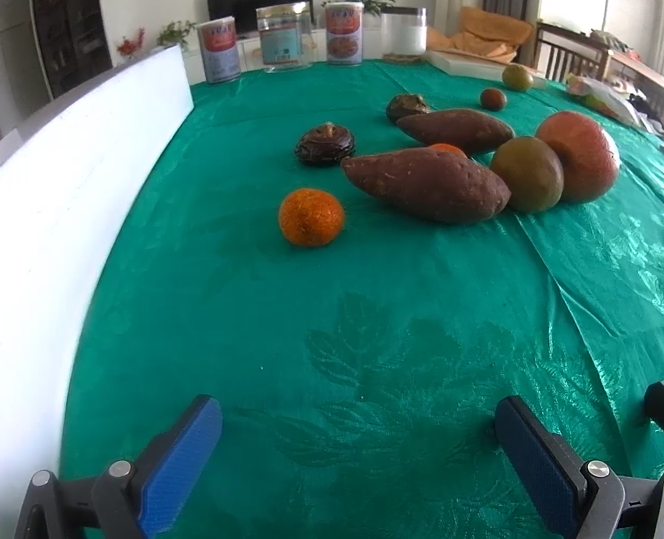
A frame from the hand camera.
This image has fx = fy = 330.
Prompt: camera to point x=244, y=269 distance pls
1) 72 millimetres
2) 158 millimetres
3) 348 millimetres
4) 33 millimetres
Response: 2

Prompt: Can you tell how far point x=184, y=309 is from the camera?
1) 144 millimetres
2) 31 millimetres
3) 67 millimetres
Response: 1

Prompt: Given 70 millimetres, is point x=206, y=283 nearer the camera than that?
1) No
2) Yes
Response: 1

